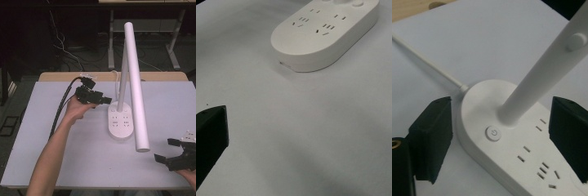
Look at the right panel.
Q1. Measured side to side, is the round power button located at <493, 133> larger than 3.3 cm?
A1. No.

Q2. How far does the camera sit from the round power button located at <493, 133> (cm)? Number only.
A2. 17.4

